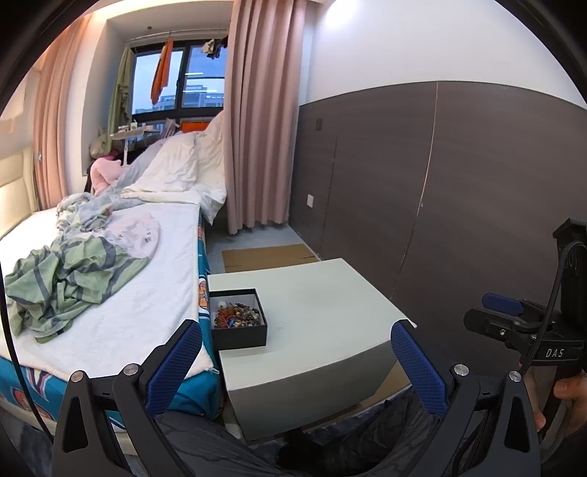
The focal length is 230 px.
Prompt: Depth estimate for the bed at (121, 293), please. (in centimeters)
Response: approx. 46 centimeters

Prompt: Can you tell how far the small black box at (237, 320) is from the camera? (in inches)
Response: approx. 17 inches

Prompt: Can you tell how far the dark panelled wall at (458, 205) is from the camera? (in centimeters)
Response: approx. 64 centimeters

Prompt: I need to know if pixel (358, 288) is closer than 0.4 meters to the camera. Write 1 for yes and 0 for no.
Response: 0

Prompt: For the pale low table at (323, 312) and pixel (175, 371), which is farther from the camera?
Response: the pale low table at (323, 312)

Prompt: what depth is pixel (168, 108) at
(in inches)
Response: approx. 79 inches

